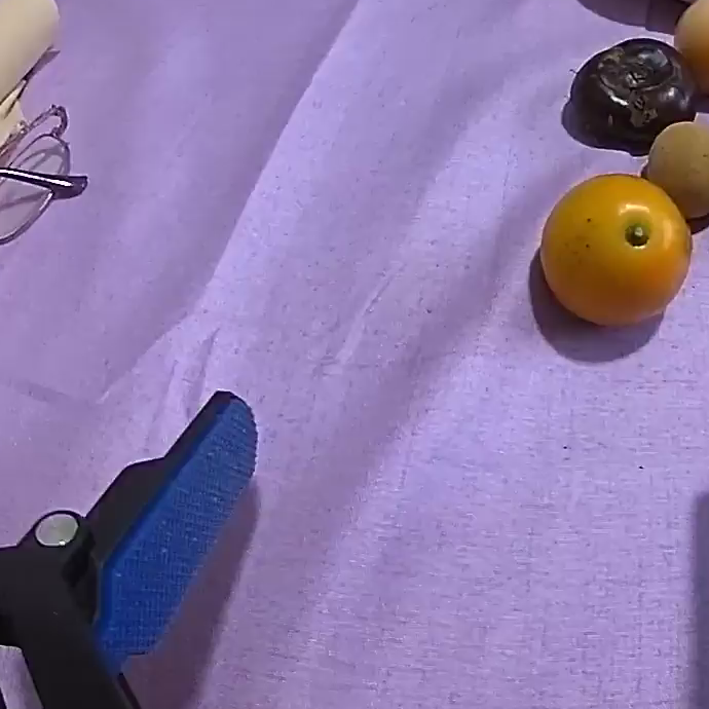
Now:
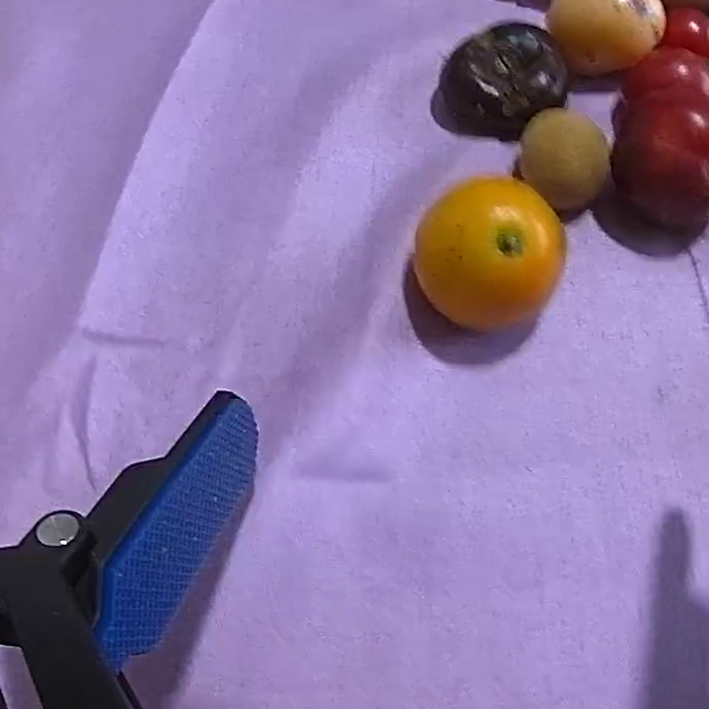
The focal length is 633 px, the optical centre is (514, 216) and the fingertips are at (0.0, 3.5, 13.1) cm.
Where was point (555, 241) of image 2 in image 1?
[681, 238]
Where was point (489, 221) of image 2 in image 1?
[617, 213]
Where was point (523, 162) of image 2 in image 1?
[651, 170]
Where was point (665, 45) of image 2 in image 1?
out of view
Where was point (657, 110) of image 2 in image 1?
out of view
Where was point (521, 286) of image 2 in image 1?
[646, 279]
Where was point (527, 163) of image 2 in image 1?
[655, 171]
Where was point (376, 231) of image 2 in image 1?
[506, 232]
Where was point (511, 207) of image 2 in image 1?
[639, 202]
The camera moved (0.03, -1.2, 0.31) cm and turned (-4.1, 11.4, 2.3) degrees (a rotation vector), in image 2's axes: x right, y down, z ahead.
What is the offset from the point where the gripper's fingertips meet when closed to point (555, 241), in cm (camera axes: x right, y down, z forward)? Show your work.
Match in image 1: (681, 238)
Lens distortion: small
With the camera's turn undone = (681, 238) rotated by (4.1, -11.4, -2.3) degrees = (551, 189)
Shift in y = 189 - 241 = -52 px
Pixels from centre = 189 - 216 = -27 px
Depth = (focal length * move down - pixels from centre * move ahead) / shift = (633 * (-1.2) - (-27) * 0.31) / (-52) = (-759.6 - (-8.37)) / (-52) = -751.23 / (-52) = 14.4 cm
Right of the camera = (x - centre x) * depth / focal length = (555 - 514) * 14.4 / 633 = 0.9 cm
Down from the camera = (y - centre y) * depth / focal length = (241 - 216) * 14.4 / 633 = 0.6 cm
Offset = (right, down, depth) - fingertips = (0.9, 0.6, 14.4) - (0.0, 3.5, 13.1) = (0.9, -2.9, 1.3) cm
Is that point where the fingertips would close? no
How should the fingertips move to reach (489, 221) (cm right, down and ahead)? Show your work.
Match in image 1: (617, 213)
Lens distortion: small
With the camera's turn undone = (617, 213) rotated by (4.1, -11.4, -2.3) degrees = (489, 166)
Shift in y = 166 - 221 = -55 px
Pixels from centre = 166 - 216 = -50 px
Depth = (focal length * move down - pixels from centre * move ahead) / shift = (633 * (-1.2) - (-50) * 0.31) / (-55) = (-759.6 - (-15.5)) / (-55) = -744.1 / (-55) = 13.5 cm
Right of the camera = (x - centre x) * depth / focal length = (489 - 514) * 13.5 / 633 = -0.5 cm
Down from the camera = (y - centre y) * depth / focal length = (221 - 216) * 13.5 / 633 = 0.1 cm
Offset = (right, down, depth) - fingertips = (-0.5, 0.1, 13.5) - (0.0, 3.5, 13.1) = (-0.5, -3.4, 0.4) cm
Is that point where the fingertips would close? no
